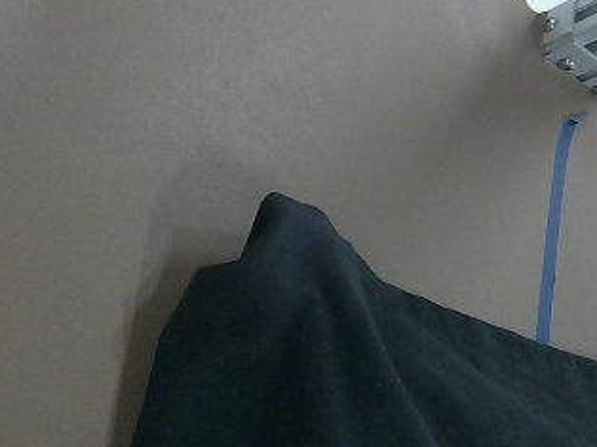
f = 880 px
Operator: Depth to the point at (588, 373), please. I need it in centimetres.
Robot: 47.9 cm.
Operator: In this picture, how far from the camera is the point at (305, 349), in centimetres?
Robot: 34.5 cm.
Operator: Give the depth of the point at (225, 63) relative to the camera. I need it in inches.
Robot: 15.4 in.
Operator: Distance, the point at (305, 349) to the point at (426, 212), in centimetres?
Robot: 12.9 cm.
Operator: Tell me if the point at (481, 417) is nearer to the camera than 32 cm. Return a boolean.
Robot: False
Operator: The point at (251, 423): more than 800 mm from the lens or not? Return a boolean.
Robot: False
